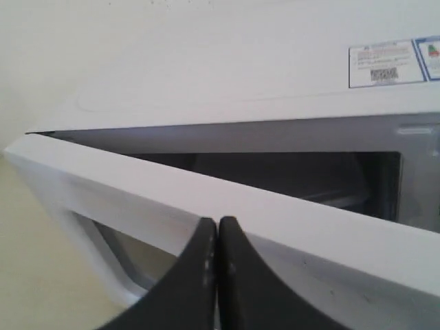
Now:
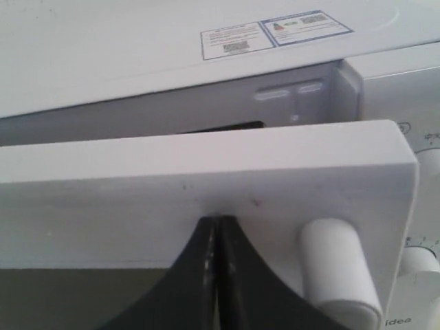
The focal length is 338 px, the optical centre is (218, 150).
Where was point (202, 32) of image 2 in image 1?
[350, 48]
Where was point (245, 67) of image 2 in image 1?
[391, 104]
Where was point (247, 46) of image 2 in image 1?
[396, 75]
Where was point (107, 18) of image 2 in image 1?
[259, 18]
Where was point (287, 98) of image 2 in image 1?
[430, 135]
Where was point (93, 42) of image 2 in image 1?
[249, 51]
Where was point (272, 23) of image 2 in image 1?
[427, 45]
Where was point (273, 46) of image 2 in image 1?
[424, 80]
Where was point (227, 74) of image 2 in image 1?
[371, 110]
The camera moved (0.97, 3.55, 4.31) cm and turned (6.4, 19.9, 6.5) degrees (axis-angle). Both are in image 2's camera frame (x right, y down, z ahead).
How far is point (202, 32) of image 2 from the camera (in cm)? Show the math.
Same point in image 1: (350, 48)
Lens distortion: small
With the camera's turn undone = (350, 48) rotated by (-6.4, -19.9, -6.5) degrees = (216, 87)
Parallax in y = 87 - 32 = 55 px
Pixels from centre = 87 - 150 = -63 px
Depth = (focal length · move down - pixels from centre · move ahead) / parallax = (338 · 3.55 - (-63) · 4.31) / 55 = (1199.9 - (-271.53)) / 55 = 1471.43 / 55 = 26.8 cm
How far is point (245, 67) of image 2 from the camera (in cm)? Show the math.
Same point in image 1: (391, 104)
Lens distortion: small
With the camera's turn undone = (391, 104) rotated by (-6.4, -19.9, -6.5) degrees = (256, 134)
Parallax in y = 134 - 67 = 67 px
Pixels from centre = 134 - 150 = -16 px
Depth = (focal length · move down - pixels from centre · move ahead) / parallax = (338 · 3.55 - (-16) · 4.31) / 67 = (1199.9 - (-68.96)) / 67 = 1268.86 / 67 = 18.9 cm
